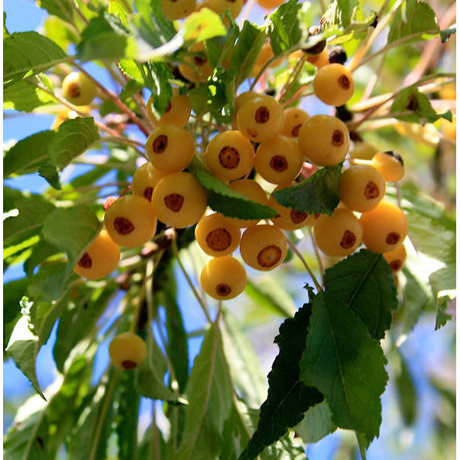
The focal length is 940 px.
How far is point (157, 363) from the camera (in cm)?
24.3
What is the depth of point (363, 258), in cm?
21.9
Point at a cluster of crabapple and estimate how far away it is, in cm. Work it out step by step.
Position in the image: (234, 164)
Opposite edges: (78, 262), (397, 155)
Size in the image = sqrt((397 - 78)^2 + (262 - 155)^2) = 336 px
Physical size: about 7.1 cm
Distance from the camera = focal length * physical size / size in the image = 940 * 7.1 / 336 = 19.9 cm
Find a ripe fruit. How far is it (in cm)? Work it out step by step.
Position in the image: (179, 199)
Opposite edges: (169, 174), (189, 225)
Size in the image = sqrt((189 - 169)^2 + (225 - 174)^2) = 55 px
Physical size: about 1.1 cm
Distance from the camera = focal length * physical size / size in the image = 940 * 1.1 / 55 = 18.8 cm
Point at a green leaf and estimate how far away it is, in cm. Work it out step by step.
Position in the image: (284, 386)
Opposite edges: (254, 457), (307, 303)
Size in the image = sqrt((307 - 254)^2 + (457 - 303)^2) = 163 px
Physical size: about 3.4 cm
Distance from the camera = focal length * physical size / size in the image = 940 * 3.4 / 163 = 19.6 cm
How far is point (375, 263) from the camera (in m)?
0.22
